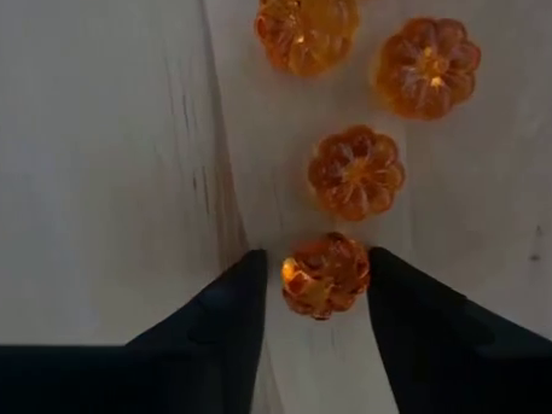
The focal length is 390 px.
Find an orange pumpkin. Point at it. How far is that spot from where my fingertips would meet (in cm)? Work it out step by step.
Where the fingertips would meet: at (313, 266), depth ≈ 10.9 cm
Orange pumpkin: at (324, 273), depth ≈ 9.1 cm
Ahead = object depth - fingertip depth = 9.1 - 10.9 = -1.8 cm
Right of the fingertips ≈ 0.1 cm
Down from the fingertips ≈ -0.2 cm
Total distance = sqrt(ahead^2 + right^2 + down^2) = sqrt((-1.8)^2 + 0.1^2 + (-0.2)^2) = 1.8 cm
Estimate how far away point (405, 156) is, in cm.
10.1
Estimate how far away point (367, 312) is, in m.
0.111
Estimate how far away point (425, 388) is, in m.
0.072
